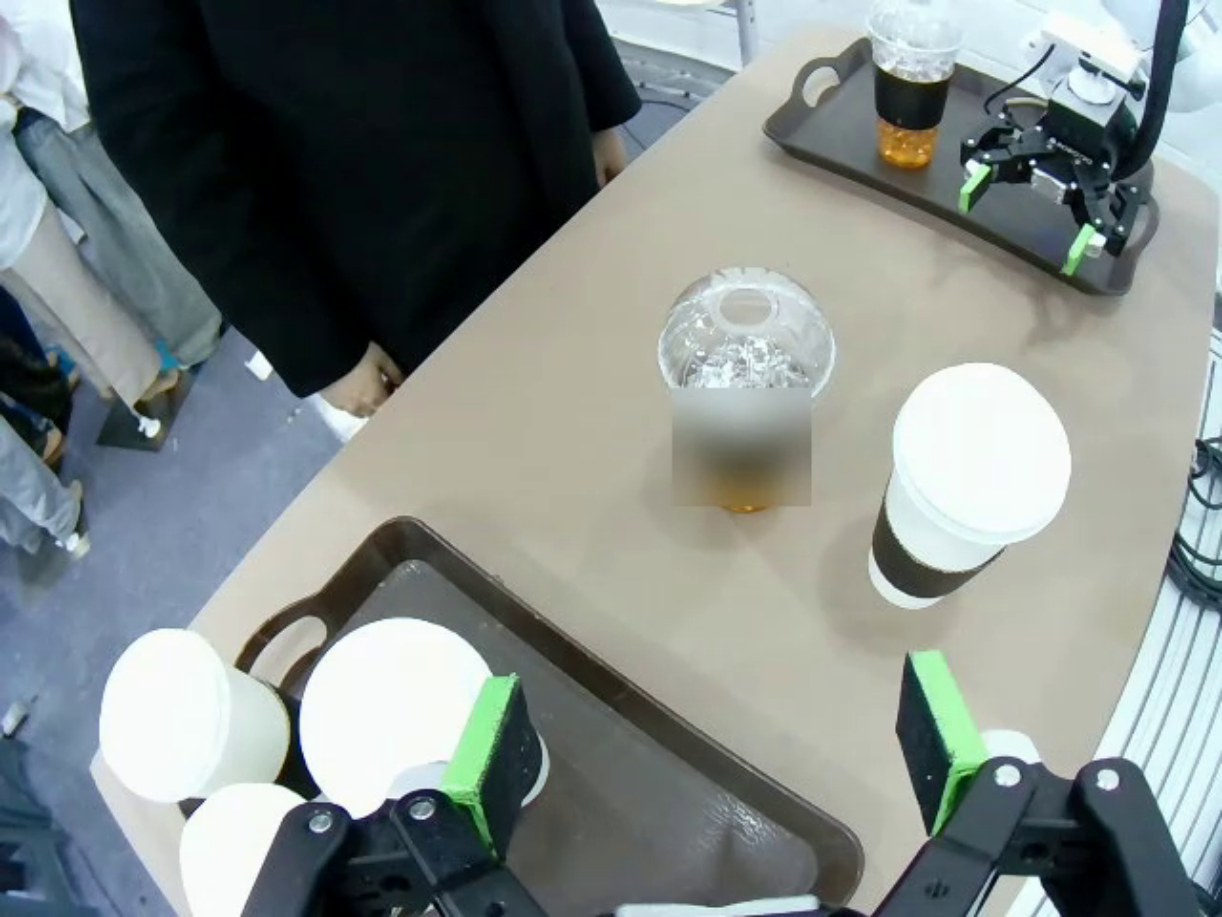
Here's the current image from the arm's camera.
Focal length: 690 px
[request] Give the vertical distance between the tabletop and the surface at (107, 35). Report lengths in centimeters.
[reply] Its height is 34.6 cm.
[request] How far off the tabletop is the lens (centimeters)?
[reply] It's 43.3 cm up.
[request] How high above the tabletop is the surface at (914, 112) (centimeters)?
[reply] It's 7.6 cm up.
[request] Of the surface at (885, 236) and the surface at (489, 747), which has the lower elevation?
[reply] The surface at (885, 236) is lower.
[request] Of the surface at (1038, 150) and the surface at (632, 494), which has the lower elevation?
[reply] It's the surface at (632, 494).
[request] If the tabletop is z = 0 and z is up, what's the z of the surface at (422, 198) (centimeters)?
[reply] It's 8.0 cm up.
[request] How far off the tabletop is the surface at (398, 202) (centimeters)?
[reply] Its height is 8.6 cm.
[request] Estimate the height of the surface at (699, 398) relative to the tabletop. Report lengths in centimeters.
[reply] It's 15.0 cm up.
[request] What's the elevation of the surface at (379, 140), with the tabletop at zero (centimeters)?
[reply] It's 14.8 cm up.
